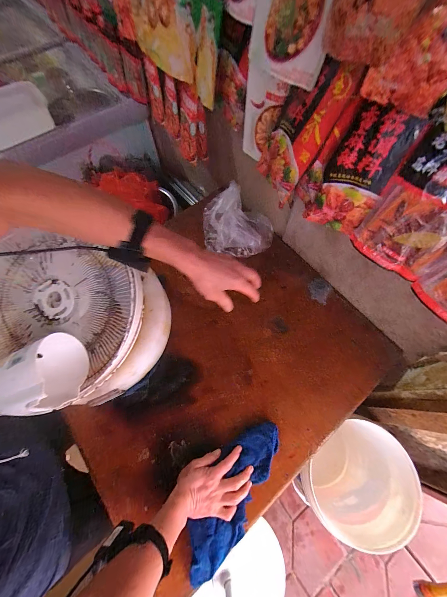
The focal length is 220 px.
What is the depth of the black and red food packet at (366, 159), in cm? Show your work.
Edge pixels: (396, 108), (321, 224)
Real size ≈ 25.4 cm
Size in pixels = √((396 − 321)² + (224 − 108)²) = 138 px
Depth = focal length × real size / size in pixels = 220 × 25.4 / 138 = 40.5 cm
